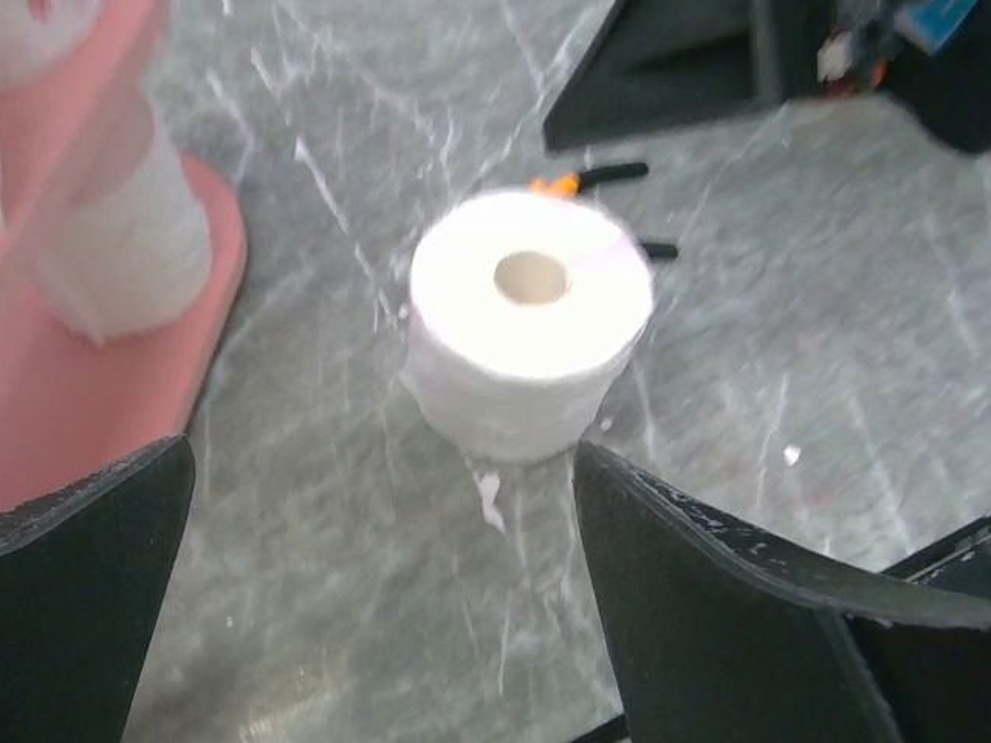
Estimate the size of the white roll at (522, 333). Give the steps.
Actual size ~ 14.2 cm
Opposite edges: (499, 460), (548, 197)
Size in pixels = sqrt((548 - 499)**2 + (460 - 197)**2) = 268 px
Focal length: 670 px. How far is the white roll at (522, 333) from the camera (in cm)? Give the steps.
Depth = focal length * actual size / size in pixels = 670 * 14.2 / 268 = 35.5 cm
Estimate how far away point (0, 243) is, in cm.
21.1
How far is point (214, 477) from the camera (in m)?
0.377
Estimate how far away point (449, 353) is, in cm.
30.2
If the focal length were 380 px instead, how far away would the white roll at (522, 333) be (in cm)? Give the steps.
Depth = focal length * actual size / size in pixels = 380 * 14.2 / 268 = 20.1 cm
